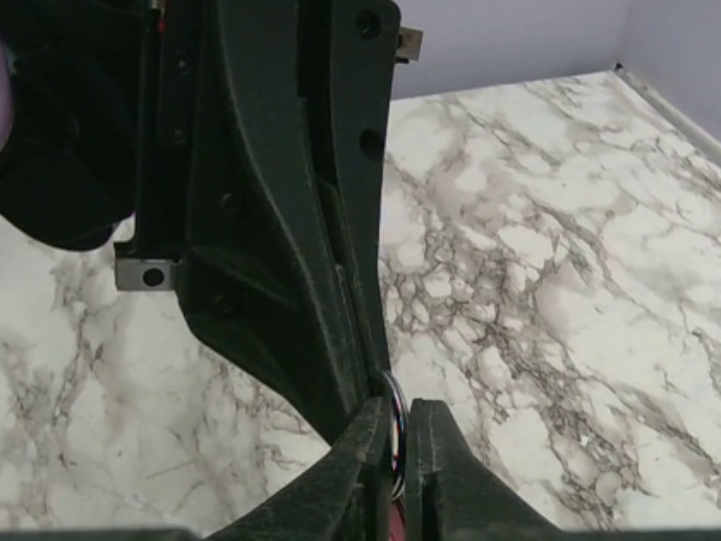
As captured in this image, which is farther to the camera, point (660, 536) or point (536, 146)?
point (536, 146)

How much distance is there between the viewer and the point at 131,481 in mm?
423

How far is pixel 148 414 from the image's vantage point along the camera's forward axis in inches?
18.12

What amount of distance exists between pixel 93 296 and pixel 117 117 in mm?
292

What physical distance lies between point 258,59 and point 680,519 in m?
0.370

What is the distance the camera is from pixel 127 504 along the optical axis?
41.2 cm

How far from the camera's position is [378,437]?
0.390 feet

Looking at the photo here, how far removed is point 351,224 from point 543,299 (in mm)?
388

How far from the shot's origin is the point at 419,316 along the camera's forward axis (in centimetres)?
52.1

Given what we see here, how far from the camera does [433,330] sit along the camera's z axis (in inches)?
20.06

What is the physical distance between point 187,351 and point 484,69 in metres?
0.523

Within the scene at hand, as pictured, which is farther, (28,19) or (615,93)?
(615,93)

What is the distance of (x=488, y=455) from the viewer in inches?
16.81

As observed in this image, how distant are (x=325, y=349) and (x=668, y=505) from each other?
0.336 m

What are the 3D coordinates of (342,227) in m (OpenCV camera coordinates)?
(-0.004, -0.011, 0.175)

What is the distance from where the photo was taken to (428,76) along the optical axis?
0.811 m

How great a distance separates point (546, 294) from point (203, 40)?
1.338ft

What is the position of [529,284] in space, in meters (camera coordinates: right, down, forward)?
(0.139, 0.011, 0.545)

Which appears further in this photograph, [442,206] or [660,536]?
[442,206]

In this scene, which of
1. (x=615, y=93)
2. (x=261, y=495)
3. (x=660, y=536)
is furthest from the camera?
(x=615, y=93)

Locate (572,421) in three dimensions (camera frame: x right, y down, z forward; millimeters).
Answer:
(145, 103, 445)

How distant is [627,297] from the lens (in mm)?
531

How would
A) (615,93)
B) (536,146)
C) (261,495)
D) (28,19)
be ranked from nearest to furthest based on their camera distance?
(28,19) → (261,495) → (536,146) → (615,93)
